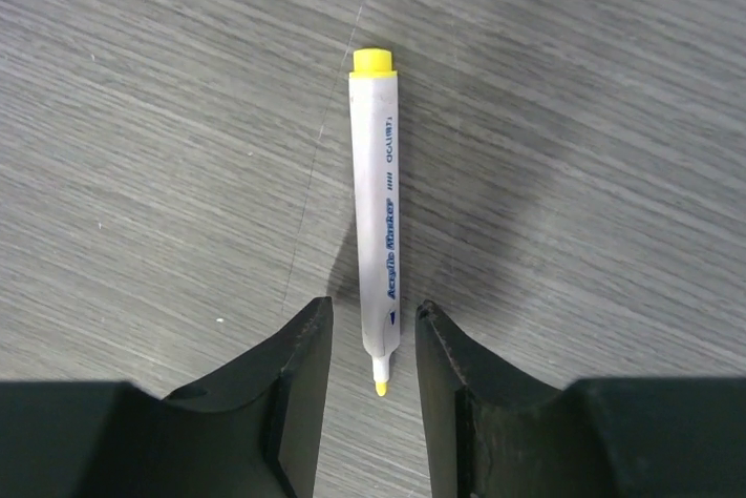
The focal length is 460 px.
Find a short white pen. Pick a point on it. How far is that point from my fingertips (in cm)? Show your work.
Where the fingertips would meet: at (370, 306), depth ≈ 14.9 cm
Short white pen: at (374, 77), depth ≈ 11.6 cm
Forward = object depth - fingertip depth = 11.6 - 14.9 = -3.3 cm
Right of the fingertips ≈ 0.2 cm
Down from the fingertips ≈ -6.3 cm
Straight-line distance = √(forward² + right² + down²) = √((-3.3)² + 0.2² + (-6.3)²) = 7.1 cm
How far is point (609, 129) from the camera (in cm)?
12.1
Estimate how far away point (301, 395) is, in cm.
8.6
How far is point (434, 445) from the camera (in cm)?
8.5
